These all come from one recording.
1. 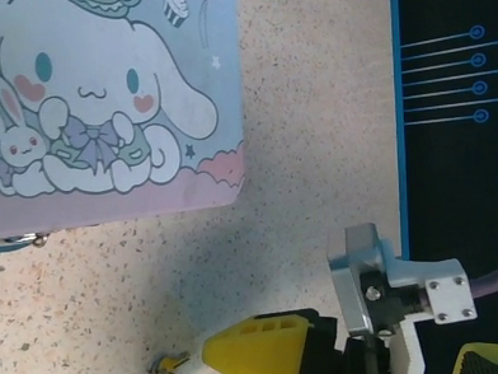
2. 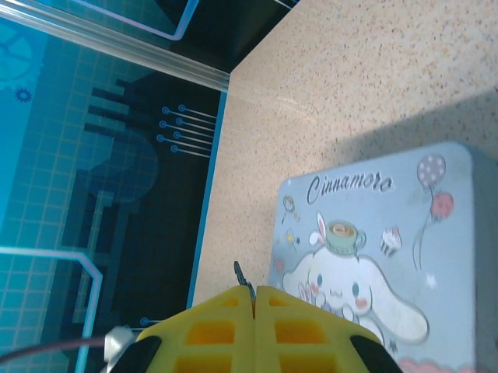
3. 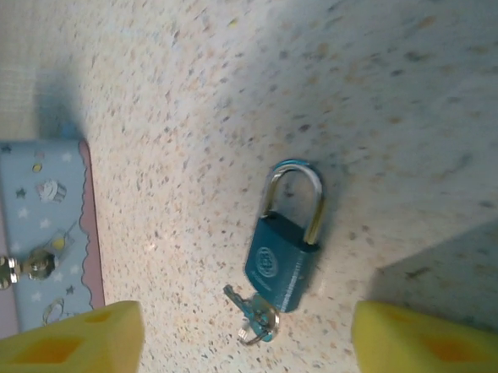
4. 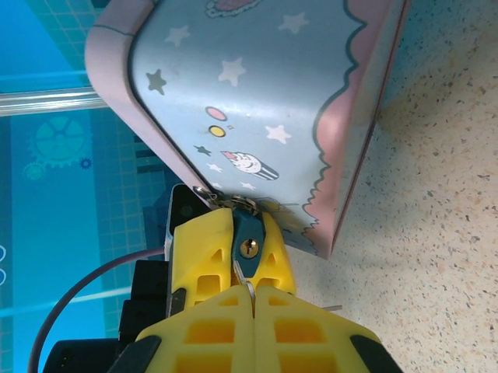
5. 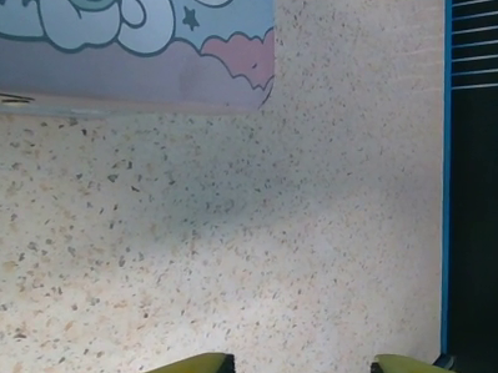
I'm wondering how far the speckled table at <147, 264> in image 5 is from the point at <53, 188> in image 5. 5.3 centimeters.
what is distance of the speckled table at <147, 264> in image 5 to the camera 21.2 centimeters.
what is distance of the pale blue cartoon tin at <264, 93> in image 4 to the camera 7.1 centimeters.
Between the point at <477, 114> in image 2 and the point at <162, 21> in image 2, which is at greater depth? The point at <162, 21> in image 2.
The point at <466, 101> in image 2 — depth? 22.2 centimeters.
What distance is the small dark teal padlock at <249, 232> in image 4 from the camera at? 12.4 centimeters.
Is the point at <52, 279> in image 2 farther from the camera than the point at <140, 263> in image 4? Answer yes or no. Yes.
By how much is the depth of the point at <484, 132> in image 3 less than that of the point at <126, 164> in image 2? 65.3 centimeters.
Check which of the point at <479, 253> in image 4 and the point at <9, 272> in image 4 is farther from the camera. The point at <9, 272> in image 4.
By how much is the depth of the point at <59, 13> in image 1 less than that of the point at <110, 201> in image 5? 5.8 centimeters.
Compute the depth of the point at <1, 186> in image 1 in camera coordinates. 12.3 centimeters.
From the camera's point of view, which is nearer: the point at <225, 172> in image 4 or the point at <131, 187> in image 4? The point at <225, 172> in image 4.
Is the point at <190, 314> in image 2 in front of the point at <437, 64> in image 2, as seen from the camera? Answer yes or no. Yes.
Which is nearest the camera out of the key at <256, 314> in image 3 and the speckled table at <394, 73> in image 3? The speckled table.
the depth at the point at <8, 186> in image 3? 21.0 centimeters.
